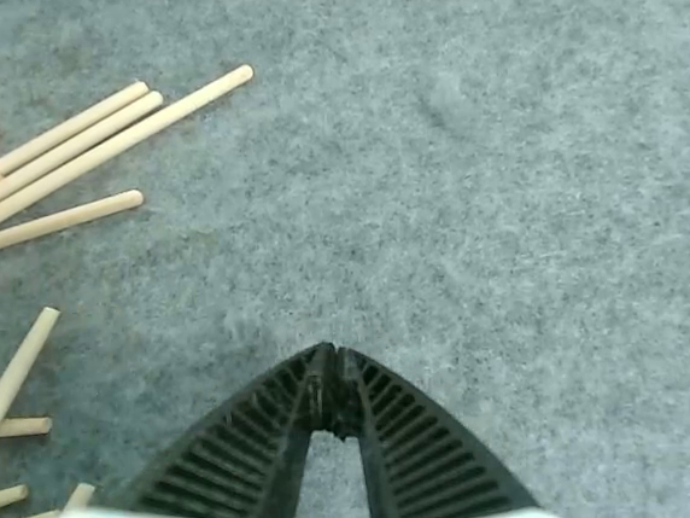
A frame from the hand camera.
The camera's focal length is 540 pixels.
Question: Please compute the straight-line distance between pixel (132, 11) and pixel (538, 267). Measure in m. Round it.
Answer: 0.19 m

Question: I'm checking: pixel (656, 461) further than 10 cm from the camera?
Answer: yep

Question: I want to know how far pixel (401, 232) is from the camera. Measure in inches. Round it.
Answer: 7 in

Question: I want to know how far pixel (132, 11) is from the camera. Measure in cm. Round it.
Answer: 23 cm

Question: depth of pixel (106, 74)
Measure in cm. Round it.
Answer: 22 cm

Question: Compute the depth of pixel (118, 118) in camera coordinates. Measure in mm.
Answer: 202 mm

